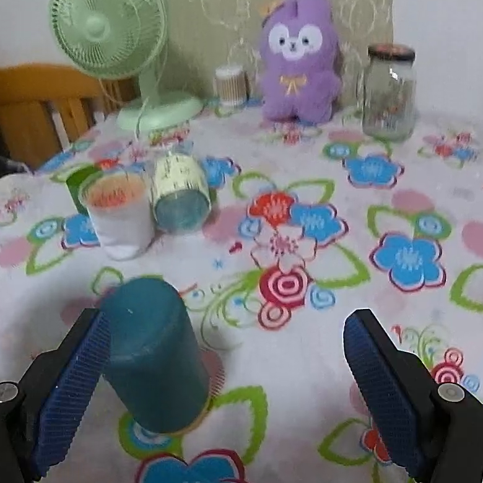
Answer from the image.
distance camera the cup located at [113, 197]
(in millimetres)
384 mm
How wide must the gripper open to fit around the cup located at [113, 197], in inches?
2.6 in
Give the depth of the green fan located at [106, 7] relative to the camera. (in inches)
19.9 in
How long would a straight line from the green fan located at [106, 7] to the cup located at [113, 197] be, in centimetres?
33.3 cm
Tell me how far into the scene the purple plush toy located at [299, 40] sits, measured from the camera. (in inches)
22.4 in
